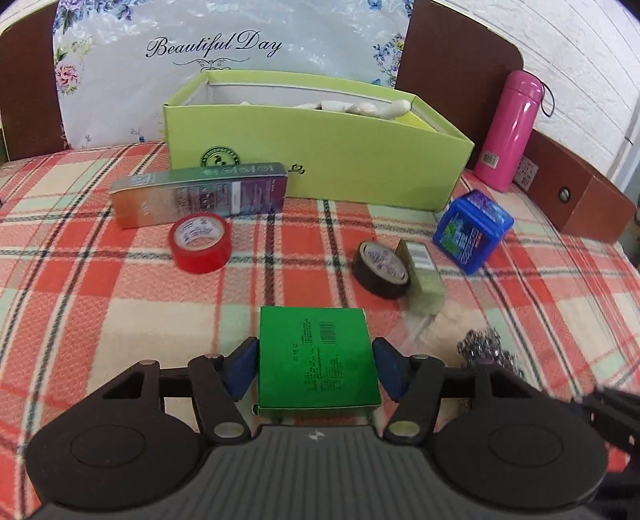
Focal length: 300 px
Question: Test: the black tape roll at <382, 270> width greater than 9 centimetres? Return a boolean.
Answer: false

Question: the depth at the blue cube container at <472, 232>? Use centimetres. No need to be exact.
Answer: The blue cube container at <472, 232> sits about 23 centimetres away.

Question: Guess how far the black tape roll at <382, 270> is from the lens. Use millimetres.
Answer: Depth: 205 millimetres.

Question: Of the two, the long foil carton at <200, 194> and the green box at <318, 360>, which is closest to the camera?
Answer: That would be the green box.

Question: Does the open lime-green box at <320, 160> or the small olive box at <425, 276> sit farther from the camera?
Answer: The open lime-green box is the farther one.

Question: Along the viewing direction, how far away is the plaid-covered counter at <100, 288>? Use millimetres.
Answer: 172 millimetres from the camera.

